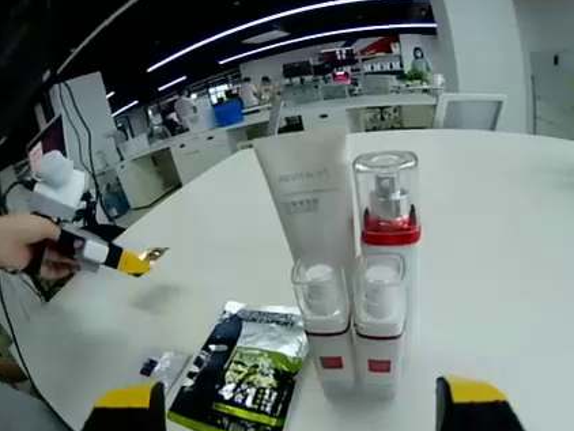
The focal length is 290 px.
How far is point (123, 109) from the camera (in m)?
4.43
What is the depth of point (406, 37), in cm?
375.4
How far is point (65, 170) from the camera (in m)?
0.24
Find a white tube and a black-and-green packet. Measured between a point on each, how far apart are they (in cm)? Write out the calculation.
White tube: at (306, 163), depth ≈ 16.7 cm
Black-and-green packet: at (234, 397), depth ≈ 22.3 cm
Gap across the image ≈ 19.0 cm
Depth gap = 22.3 − 16.7 = 5.6 cm
Straight-line distance = √(gap across the image² + depth gap²) = √(19.0² + 5.6²) = 19.8 cm
